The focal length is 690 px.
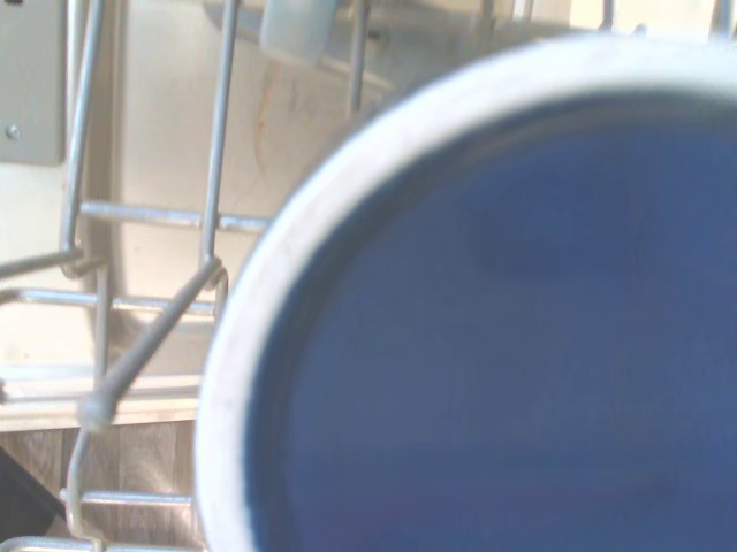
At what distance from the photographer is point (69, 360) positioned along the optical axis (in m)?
0.43

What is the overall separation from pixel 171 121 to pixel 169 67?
3.3 centimetres

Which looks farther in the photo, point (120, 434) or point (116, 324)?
point (120, 434)

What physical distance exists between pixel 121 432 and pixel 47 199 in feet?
1.50

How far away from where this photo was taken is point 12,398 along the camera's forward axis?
417mm

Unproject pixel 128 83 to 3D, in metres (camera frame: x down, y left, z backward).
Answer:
(-0.121, 0.154, -0.429)

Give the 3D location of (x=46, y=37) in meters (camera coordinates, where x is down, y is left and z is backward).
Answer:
(-0.134, 0.183, -0.383)

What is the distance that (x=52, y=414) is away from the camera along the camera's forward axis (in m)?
0.43

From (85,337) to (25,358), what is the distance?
0.04 metres

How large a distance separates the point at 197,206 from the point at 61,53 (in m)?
0.12

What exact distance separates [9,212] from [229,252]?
5.22 inches

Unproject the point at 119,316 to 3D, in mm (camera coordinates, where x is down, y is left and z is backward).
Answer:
(24, 166, -444)

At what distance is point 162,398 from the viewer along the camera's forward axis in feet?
1.48

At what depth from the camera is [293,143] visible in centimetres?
47.0

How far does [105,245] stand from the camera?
0.43 m

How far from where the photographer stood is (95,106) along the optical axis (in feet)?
1.39

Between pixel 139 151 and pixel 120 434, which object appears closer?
pixel 139 151

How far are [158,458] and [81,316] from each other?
439mm

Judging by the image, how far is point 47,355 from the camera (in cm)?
42.8

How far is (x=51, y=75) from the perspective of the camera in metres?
0.39
